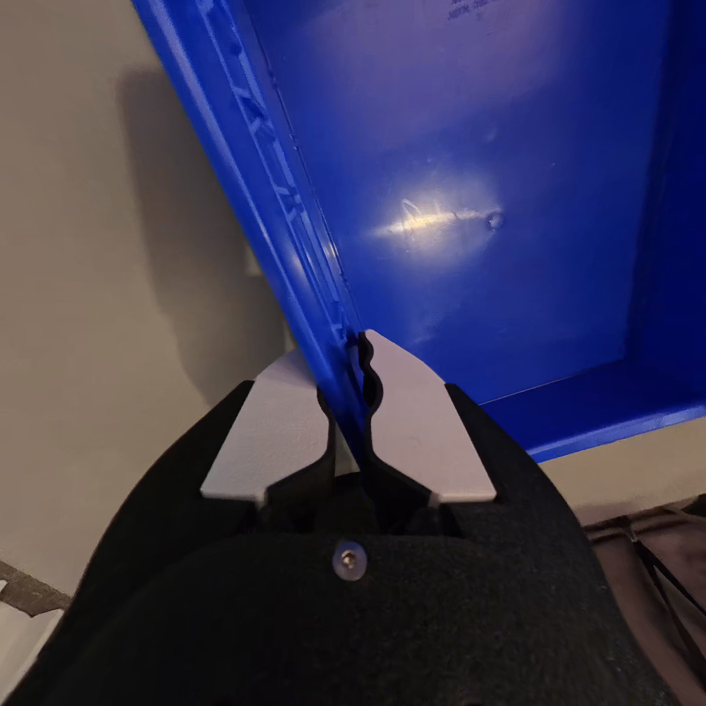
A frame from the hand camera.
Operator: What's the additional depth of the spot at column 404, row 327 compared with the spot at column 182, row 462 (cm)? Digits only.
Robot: 12.2
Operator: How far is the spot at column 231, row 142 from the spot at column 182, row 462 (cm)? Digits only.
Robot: 7.6
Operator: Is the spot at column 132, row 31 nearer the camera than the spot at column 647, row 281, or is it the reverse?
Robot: spot at column 132, row 31
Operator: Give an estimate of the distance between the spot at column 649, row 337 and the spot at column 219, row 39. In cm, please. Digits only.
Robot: 27.2
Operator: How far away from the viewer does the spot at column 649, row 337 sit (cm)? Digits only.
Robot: 19.8
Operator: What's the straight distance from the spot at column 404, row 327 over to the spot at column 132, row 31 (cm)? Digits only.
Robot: 18.3
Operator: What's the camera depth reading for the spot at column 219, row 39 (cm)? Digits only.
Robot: 7.6
